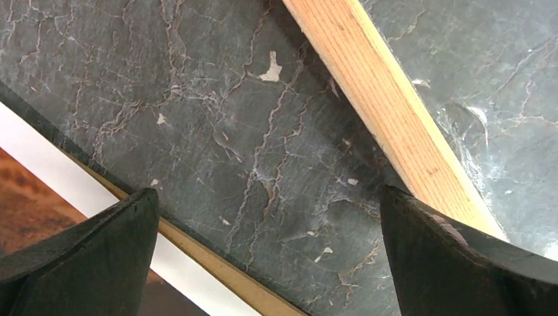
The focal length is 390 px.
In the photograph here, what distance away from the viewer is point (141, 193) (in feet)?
0.442

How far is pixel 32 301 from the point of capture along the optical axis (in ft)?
0.230

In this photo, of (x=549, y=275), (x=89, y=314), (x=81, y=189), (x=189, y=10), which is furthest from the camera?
(x=81, y=189)

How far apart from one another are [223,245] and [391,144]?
0.079m

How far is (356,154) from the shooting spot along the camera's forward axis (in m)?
0.148

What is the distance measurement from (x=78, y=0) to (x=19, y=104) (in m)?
0.048

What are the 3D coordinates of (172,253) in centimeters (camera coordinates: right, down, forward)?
(-4.4, 4.0, 16.3)

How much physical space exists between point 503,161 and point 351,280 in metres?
0.075

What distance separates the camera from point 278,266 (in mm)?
166

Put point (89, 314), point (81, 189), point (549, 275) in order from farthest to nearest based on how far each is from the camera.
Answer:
1. point (81, 189)
2. point (89, 314)
3. point (549, 275)

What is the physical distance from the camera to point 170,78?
144mm

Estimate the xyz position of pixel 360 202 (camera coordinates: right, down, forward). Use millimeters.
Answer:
(31, 17, 154)

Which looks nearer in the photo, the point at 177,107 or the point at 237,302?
the point at 177,107

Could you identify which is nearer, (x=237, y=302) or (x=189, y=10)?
(x=189, y=10)

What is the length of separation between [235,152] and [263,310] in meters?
0.071

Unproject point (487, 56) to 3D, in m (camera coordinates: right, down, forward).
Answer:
(0.071, -0.035, 0.134)

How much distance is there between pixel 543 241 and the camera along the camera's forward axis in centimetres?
15.4

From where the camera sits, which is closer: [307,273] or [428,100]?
[428,100]

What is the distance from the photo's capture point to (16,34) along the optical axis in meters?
0.142

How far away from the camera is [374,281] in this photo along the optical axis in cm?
16.5

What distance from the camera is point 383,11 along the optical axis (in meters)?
0.132

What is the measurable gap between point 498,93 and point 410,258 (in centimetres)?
6.8

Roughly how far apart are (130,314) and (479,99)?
0.136 m
